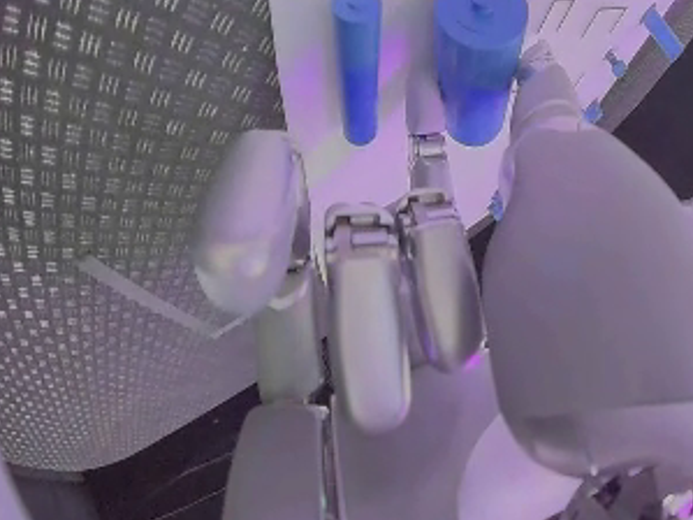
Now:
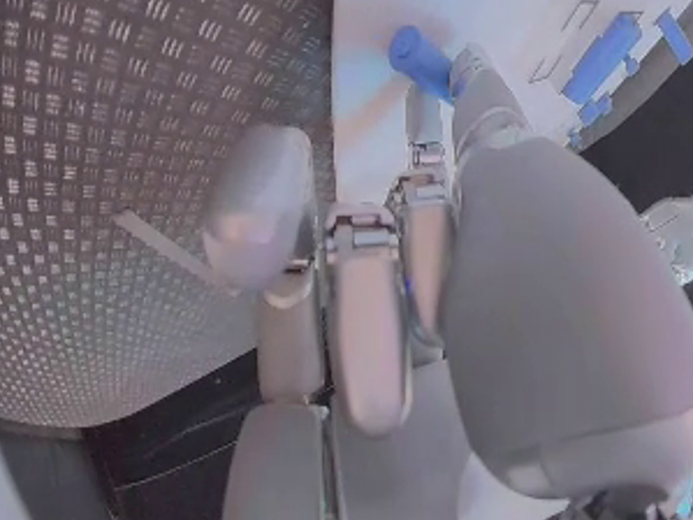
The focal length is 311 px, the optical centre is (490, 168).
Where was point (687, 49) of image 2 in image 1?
[676, 47]
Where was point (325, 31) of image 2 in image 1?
[267, 53]
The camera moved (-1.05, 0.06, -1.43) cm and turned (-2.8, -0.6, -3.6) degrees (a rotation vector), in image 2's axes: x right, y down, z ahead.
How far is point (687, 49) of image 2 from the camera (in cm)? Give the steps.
Match in image 1: (676, 47)
Lens distortion: too large to triangulate
Depth: about 23.9 cm
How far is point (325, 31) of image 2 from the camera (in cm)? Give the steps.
Match in image 1: (267, 53)
Lens distortion: too large to triangulate
Depth: about 9.4 cm
